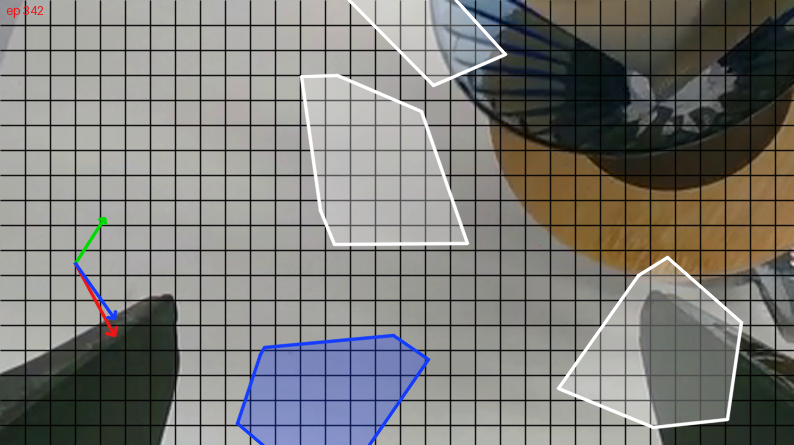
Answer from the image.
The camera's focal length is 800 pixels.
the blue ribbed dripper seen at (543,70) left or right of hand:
right
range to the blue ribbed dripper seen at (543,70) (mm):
196
